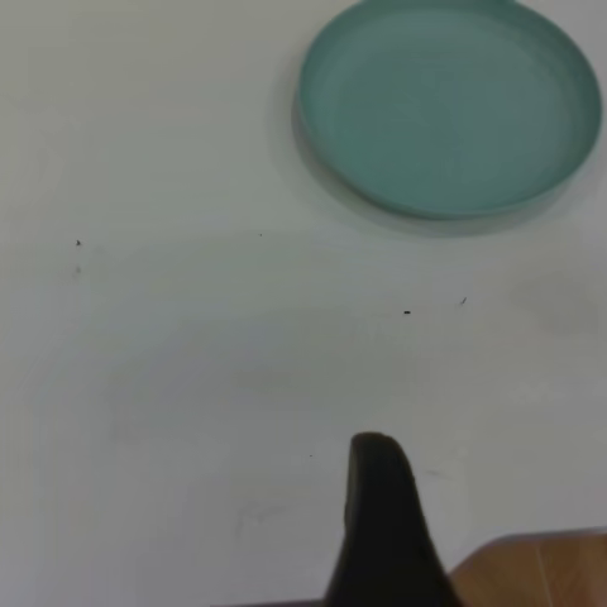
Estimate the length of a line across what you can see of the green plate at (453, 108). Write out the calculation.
Actual size ≈ 20.1 cm
Edges: (300, 108), (601, 108)
Size in pixels = 601 − 300 = 301 px
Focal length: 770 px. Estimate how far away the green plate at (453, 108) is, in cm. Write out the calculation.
Depth = focal length × actual size / size in pixels = 770 × 20.1 / 301 = 51.4 cm
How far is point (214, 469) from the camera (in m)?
0.440
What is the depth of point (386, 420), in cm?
44.9
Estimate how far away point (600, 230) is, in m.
0.498
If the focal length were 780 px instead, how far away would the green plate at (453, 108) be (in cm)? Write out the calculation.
Depth = focal length × actual size / size in pixels = 780 × 20.1 / 301 = 52.1 cm
